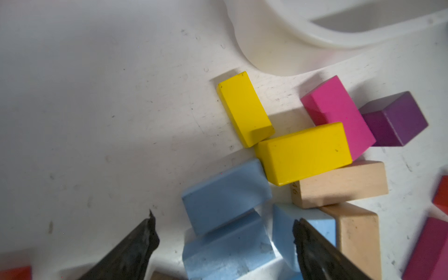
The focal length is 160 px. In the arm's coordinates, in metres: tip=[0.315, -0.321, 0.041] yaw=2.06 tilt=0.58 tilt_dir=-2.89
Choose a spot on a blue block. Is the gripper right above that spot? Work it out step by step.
Blue block: at (224, 196)
Going straight down, the gripper lands at: (220, 216)
Offset right in the image ≈ 0.003 m
Offset up in the image ≈ 0.012 m
Image right, in the arm's axes = (cos(yaw), sin(yaw)) = (cos(2.06), sin(2.06)) = (-0.470, 0.883)
Image up, in the arm's axes = (-sin(yaw), cos(yaw)) = (-0.883, -0.470)
Move = offset right × image right + offset up × image up = 0.003 × (-0.470, 0.883) + 0.012 × (-0.883, -0.470) = (-0.012, -0.003) m
Goal = tip + move = (0.315, -0.321) + (-0.012, -0.003) = (0.303, -0.324) m
Distance to move = √((-0.012)² + (-0.003)²) = 0.012 m
Lined up (within 0.02 m)? 0.012 < 0.02, so yes
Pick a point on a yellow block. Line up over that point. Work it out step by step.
Yellow block: at (240, 100)
Going straight down, the gripper lands at: (220, 216)
Offset right in the image ≈ 0.016 m
Offset up in the image ≈ 0.077 m
Image right, in the arm's axes = (cos(yaw), sin(yaw)) = (cos(2.06), sin(2.06)) = (-0.470, 0.883)
Image up, in the arm's axes = (-sin(yaw), cos(yaw)) = (-0.883, -0.470)
Move = offset right × image right + offset up × image up = 0.016 × (-0.470, 0.883) + 0.077 × (-0.883, -0.470) = (-0.076, -0.022) m
Goal = tip + move = (0.315, -0.321) + (-0.076, -0.022) = (0.239, -0.343) m
Distance to move = √((-0.076)² + (-0.022)²) = 0.079 m
Lined up before the move (within 0.02 m)? 0.079 ≥ 0.02, so no
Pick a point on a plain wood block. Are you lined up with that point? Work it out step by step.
Plain wood block: at (358, 181)
Going straight down, the gripper lands at: (220, 216)
Offset right in the image ≈ 0.109 m
Offset up in the image ≈ 0.019 m
Image right, in the arm's axes = (cos(yaw), sin(yaw)) = (cos(2.06), sin(2.06)) = (-0.470, 0.883)
Image up, in the arm's axes = (-sin(yaw), cos(yaw)) = (-0.883, -0.470)
Move = offset right × image right + offset up × image up = 0.109 × (-0.470, 0.883) + 0.019 × (-0.883, -0.470) = (-0.068, 0.087) m
Goal = tip + move = (0.315, -0.321) + (-0.068, 0.087) = (0.247, -0.234) m
Distance to move = √((-0.068)² + 0.087²) = 0.110 m
Lined up (within 0.02 m)? 0.110 ≥ 0.02, so no
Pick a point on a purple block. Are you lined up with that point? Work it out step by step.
Purple block: at (394, 118)
Going straight down, the gripper lands at: (220, 216)
Offset right in the image ≈ 0.125 m
Offset up in the image ≈ 0.063 m
Image right, in the arm's axes = (cos(yaw), sin(yaw)) = (cos(2.06), sin(2.06)) = (-0.470, 0.883)
Image up, in the arm's axes = (-sin(yaw), cos(yaw)) = (-0.883, -0.470)
Move = offset right × image right + offset up × image up = 0.125 × (-0.470, 0.883) + 0.063 × (-0.883, -0.470) = (-0.114, 0.081) m
Goal = tip + move = (0.315, -0.321) + (-0.114, 0.081) = (0.201, -0.240) m
Distance to move = √((-0.114)² + 0.081²) = 0.140 m
Lined up (within 0.02 m)? 0.140 ≥ 0.02, so no
